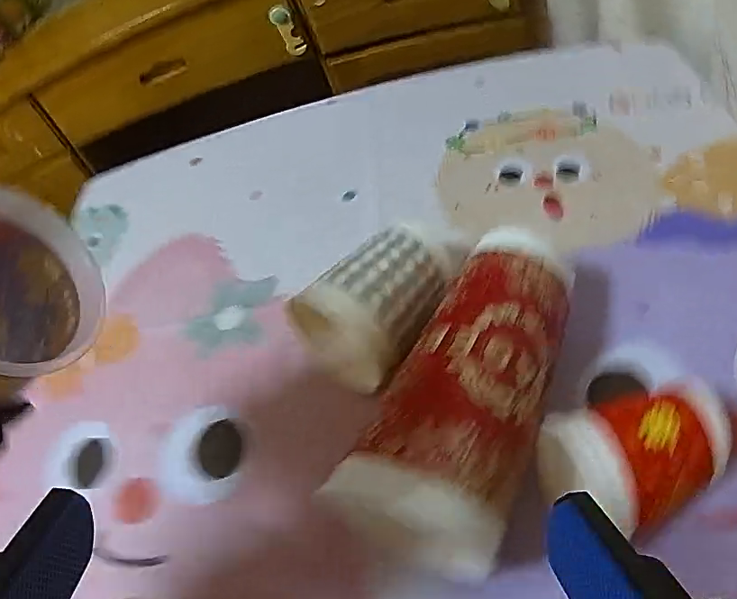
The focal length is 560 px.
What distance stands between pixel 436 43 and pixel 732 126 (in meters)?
0.759

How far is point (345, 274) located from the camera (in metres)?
0.332

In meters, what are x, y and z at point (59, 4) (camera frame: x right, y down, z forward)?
(-1.036, -1.058, 1.511)

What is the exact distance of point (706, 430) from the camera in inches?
9.44

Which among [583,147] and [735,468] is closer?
[735,468]

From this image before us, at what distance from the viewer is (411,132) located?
20.69 inches

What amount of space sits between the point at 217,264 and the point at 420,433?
297 millimetres

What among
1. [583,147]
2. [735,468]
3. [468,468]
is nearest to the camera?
[468,468]

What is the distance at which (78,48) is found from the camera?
3.343 feet

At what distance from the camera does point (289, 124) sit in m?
0.583

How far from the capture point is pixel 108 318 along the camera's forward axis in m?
0.473

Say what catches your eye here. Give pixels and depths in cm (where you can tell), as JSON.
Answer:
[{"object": "tall red paper cup", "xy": [465, 392], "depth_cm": 25.1}, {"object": "grey striped cup", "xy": [368, 302], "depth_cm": 32.3}, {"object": "cartoon cloth", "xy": [261, 176], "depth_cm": 53.7}, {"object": "small red cup", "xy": [642, 439]}]

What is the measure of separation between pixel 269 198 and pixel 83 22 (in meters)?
1.081

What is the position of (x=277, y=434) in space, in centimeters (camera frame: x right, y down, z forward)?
(-6.1, 9.1, 36.4)

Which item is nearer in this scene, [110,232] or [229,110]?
[110,232]

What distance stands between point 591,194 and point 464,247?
0.399ft

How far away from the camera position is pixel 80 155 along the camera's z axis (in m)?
1.221

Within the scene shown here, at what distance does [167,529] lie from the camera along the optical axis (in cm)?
33.6
